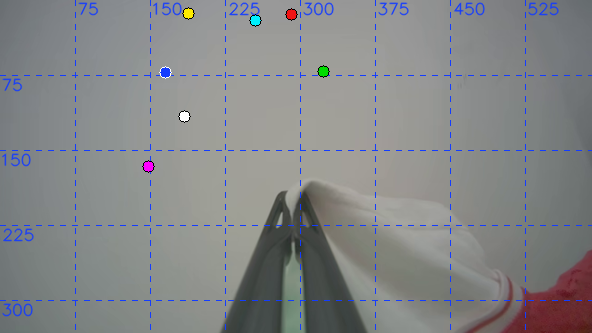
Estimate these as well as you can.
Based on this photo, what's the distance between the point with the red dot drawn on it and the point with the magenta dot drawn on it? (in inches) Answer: Best guess: 8 in.
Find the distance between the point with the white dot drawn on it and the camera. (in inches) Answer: 8 in from the camera.
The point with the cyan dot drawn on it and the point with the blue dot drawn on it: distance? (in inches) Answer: Roughly 4 in.
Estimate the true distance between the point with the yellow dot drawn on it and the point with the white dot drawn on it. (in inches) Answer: Roughly 4 in.
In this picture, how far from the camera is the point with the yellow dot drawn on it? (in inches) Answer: Roughly 8 in.
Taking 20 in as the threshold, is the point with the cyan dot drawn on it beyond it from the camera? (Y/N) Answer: N
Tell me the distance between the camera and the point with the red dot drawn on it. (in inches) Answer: Around 8 in.
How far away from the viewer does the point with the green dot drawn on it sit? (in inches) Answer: 8 in, roughly.
